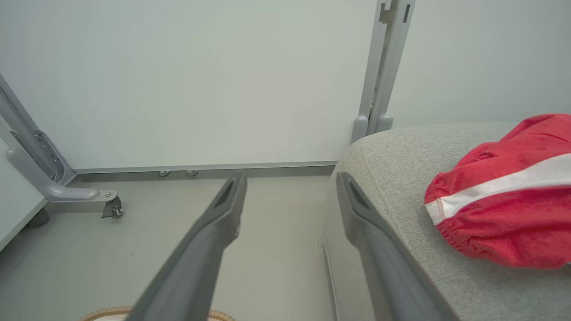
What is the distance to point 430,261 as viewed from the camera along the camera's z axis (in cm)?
20.1

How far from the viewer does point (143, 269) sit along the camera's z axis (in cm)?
52.6

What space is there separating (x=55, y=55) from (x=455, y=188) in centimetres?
79.0

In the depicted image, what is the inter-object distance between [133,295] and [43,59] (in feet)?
1.928

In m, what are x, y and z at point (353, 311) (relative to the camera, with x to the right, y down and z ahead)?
(0.078, 0.173, 0.257)

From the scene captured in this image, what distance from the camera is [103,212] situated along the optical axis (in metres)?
0.659

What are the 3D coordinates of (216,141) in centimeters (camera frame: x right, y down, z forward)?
(-20.0, -5.6, 65.3)

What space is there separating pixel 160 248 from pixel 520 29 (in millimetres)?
1000

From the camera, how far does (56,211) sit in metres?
0.664

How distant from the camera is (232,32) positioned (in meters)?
0.485

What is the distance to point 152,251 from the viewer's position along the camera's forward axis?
0.560 meters

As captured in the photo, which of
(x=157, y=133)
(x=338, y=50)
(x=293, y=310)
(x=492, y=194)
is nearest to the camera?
(x=492, y=194)

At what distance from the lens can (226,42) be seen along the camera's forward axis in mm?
497

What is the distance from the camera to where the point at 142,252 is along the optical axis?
55.7 centimetres

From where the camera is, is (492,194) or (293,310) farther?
(293,310)

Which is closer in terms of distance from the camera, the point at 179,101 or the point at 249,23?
the point at 249,23

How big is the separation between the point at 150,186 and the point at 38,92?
14.93 inches

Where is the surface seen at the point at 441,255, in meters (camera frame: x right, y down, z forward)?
(0.138, 0.084, 0.199)

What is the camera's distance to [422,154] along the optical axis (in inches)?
11.70

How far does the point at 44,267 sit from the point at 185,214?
1.158ft

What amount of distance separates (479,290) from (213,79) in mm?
580

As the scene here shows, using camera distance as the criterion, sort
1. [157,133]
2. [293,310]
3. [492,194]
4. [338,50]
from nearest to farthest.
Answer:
[492,194], [293,310], [338,50], [157,133]

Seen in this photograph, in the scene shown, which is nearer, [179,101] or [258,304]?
[258,304]
